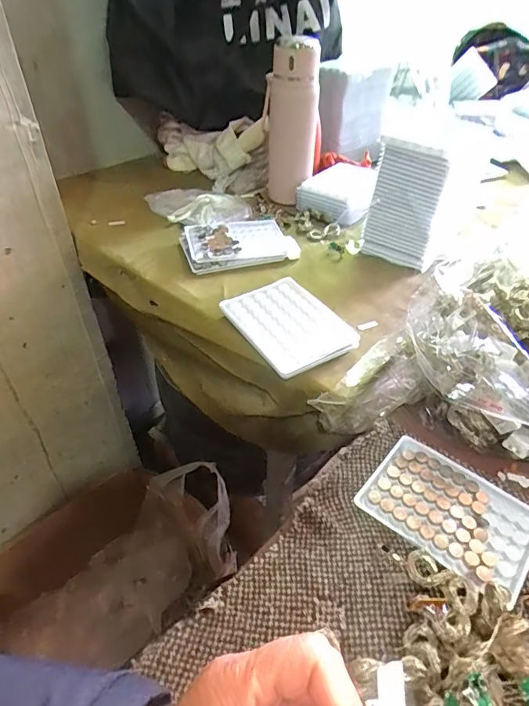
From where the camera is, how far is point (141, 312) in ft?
2.030

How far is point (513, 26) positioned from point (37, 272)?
1.410 m

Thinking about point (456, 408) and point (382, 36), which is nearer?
point (456, 408)

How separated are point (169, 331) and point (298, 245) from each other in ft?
0.714

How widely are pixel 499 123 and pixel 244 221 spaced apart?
0.801 metres

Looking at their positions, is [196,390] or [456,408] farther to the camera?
[196,390]

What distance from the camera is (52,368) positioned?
733 mm

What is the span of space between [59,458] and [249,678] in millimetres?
753

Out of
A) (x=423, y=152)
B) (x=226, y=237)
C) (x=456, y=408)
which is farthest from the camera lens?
(x=226, y=237)

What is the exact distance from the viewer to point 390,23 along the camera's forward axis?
1.012 meters

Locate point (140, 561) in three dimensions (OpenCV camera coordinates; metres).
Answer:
(-0.255, 0.429, 0.950)

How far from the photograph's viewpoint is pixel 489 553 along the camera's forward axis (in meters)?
0.355

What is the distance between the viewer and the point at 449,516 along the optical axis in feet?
1.232

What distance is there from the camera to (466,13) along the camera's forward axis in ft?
3.780

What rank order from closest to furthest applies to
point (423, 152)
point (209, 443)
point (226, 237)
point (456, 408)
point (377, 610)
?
1. point (377, 610)
2. point (456, 408)
3. point (423, 152)
4. point (226, 237)
5. point (209, 443)

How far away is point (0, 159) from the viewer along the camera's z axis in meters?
0.554

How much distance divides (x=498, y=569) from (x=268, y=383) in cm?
25.7

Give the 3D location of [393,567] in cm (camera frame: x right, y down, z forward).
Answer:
(9.7, 16.2, 34.8)

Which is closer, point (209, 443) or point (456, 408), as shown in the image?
point (456, 408)

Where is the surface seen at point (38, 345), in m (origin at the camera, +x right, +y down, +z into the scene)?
(-0.341, -0.011, 0.698)

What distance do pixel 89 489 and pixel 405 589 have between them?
0.686 metres

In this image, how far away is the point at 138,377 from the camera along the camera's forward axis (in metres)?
1.205

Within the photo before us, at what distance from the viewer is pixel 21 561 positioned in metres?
0.832
